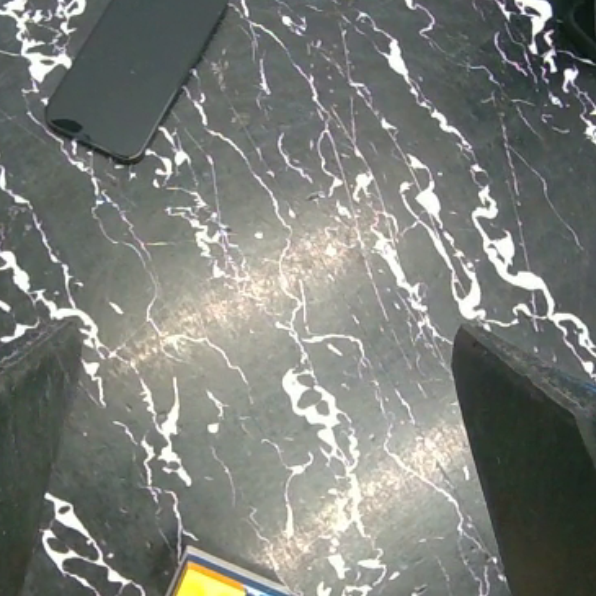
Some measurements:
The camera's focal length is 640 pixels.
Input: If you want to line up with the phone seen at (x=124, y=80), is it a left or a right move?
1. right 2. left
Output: 2
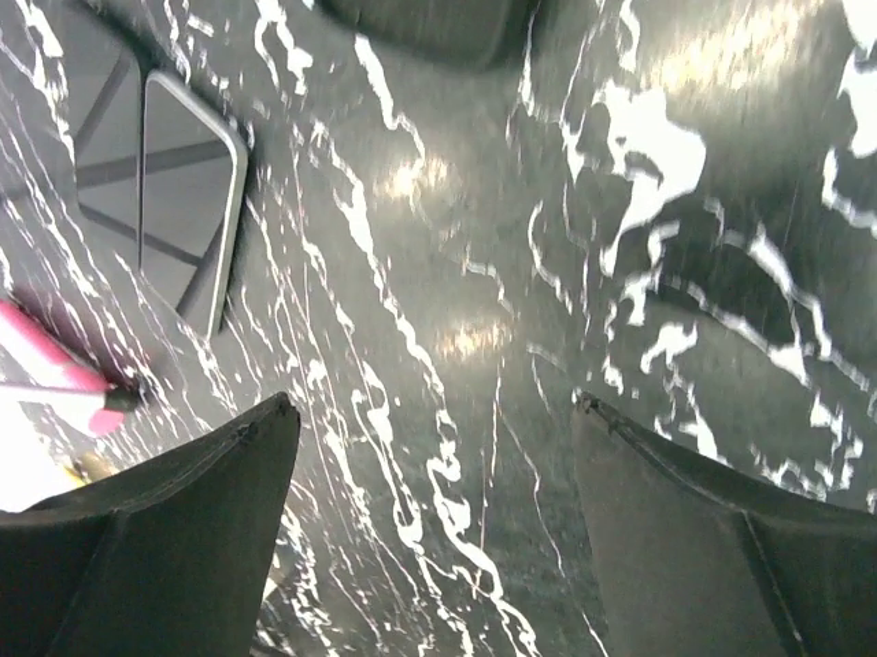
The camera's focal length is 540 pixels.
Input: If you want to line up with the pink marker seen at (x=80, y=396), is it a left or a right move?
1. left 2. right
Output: 1
